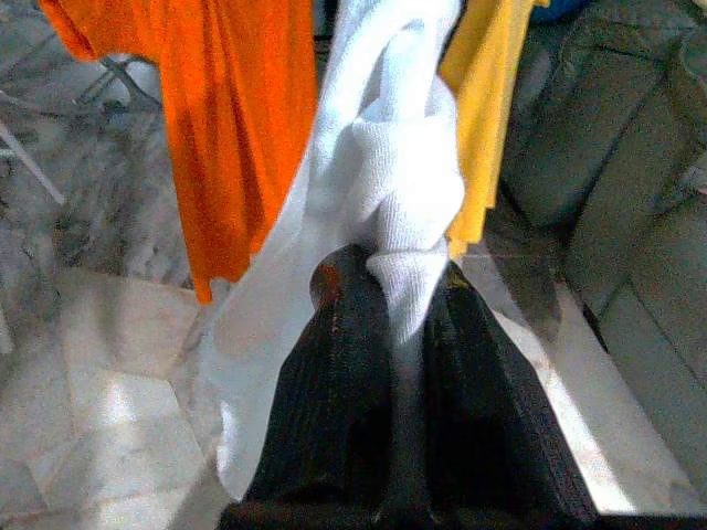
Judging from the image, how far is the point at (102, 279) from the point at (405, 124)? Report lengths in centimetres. 101.1 cm
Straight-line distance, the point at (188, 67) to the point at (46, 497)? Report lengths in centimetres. 68.5 cm
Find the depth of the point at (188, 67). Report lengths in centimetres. 49.7 cm
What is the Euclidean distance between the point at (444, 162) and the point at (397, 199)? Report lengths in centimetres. 1.2 cm
